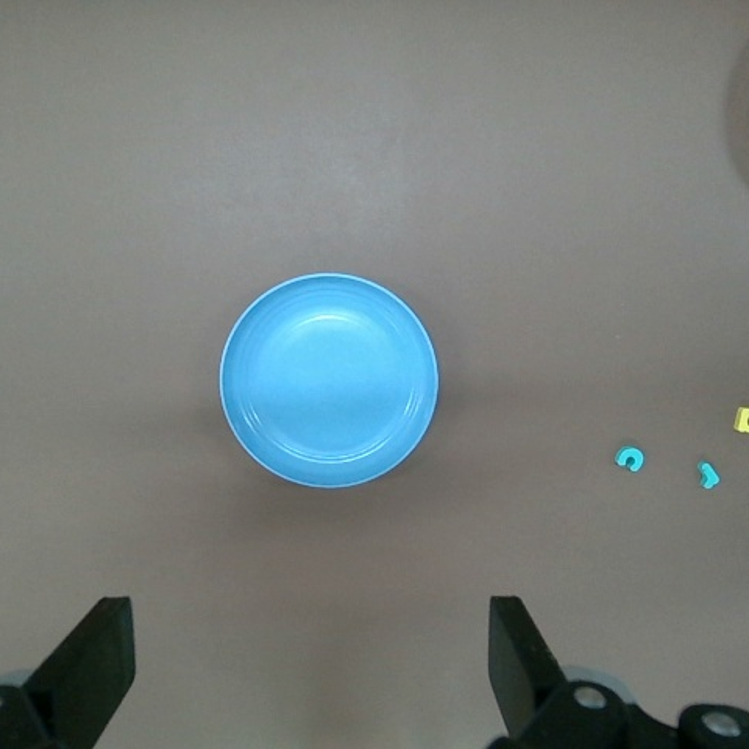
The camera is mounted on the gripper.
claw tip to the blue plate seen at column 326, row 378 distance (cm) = 40.6
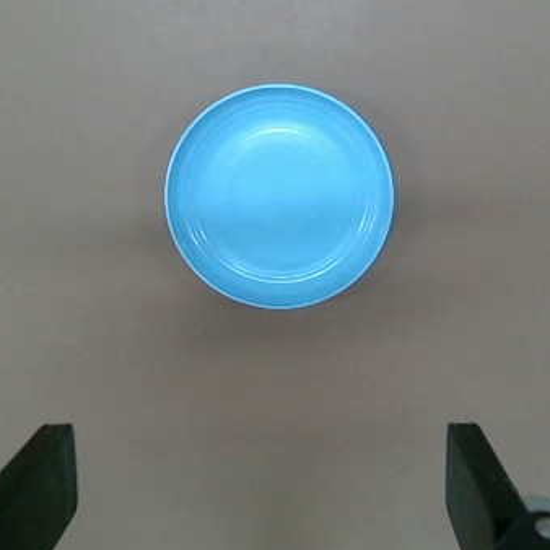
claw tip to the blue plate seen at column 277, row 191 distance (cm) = 40.3
